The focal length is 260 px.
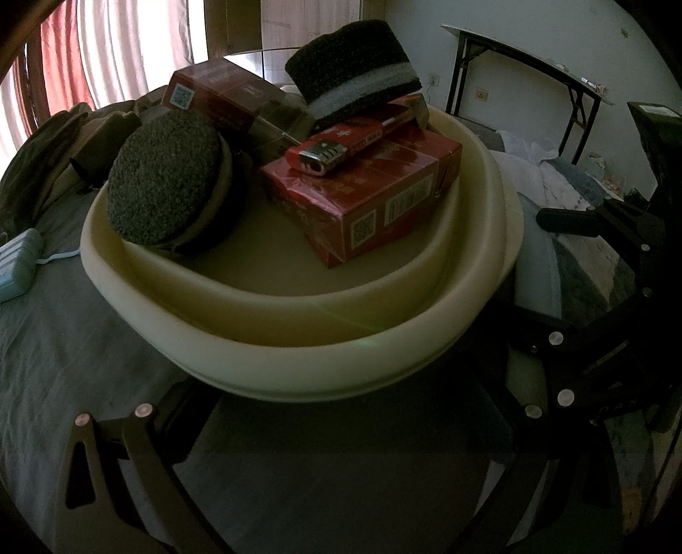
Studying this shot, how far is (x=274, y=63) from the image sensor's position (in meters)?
1.341

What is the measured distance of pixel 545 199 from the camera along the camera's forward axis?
16.7cm

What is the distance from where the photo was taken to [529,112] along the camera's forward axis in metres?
1.146

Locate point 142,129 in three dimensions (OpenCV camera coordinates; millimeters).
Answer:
(-96, -76, 89)

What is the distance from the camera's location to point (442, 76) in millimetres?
1312

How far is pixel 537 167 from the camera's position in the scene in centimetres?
19.6

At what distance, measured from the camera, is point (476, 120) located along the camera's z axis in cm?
144.1

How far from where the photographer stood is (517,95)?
43.75 inches

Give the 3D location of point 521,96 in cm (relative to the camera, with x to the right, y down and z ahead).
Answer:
(125.8, -124.2, 109.9)

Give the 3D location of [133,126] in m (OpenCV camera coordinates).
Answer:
(-0.217, -0.166, 0.184)

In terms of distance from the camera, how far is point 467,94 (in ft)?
4.367

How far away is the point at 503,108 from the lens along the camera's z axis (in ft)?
4.101

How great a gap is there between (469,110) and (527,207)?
1.897 meters

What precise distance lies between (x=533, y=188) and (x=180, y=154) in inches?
10.08
